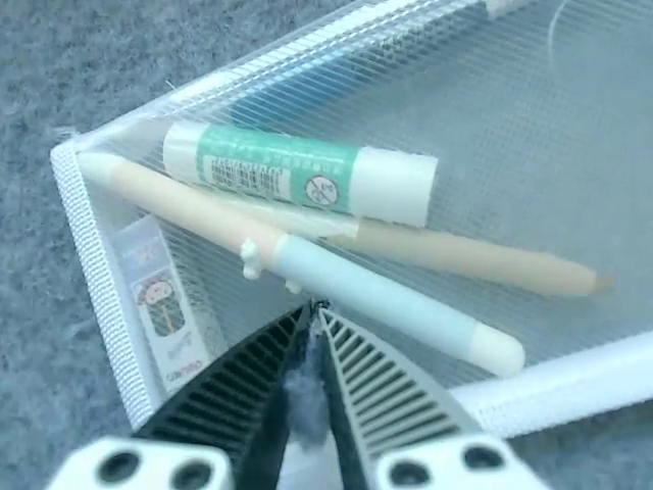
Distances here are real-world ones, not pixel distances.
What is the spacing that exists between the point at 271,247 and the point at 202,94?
6.3 centimetres

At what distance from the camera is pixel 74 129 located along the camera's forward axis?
17.9cm

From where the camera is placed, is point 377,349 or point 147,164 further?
point 147,164

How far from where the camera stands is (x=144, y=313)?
0.161 metres

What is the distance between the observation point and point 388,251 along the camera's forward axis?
0.485ft

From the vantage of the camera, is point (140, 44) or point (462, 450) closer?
point (462, 450)

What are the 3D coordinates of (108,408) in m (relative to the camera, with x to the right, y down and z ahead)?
(-0.075, 0.057, 0.159)

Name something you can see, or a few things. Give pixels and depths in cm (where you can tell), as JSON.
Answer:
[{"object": "stationery", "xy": [297, 184], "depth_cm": 15.3}, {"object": "pouch", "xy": [531, 153]}]

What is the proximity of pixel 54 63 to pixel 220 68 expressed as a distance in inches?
2.91

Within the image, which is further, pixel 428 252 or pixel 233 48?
pixel 233 48

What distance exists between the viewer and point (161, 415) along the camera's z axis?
0.287ft

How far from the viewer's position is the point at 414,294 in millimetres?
142

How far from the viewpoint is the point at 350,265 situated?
147mm

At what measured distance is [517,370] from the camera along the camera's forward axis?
0.134 m

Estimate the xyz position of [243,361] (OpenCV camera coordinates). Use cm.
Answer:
(-1.9, 2.7, 10.5)

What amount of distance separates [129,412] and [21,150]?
0.112m

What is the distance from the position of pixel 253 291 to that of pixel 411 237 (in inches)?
2.22

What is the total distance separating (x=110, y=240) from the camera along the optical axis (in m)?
0.168
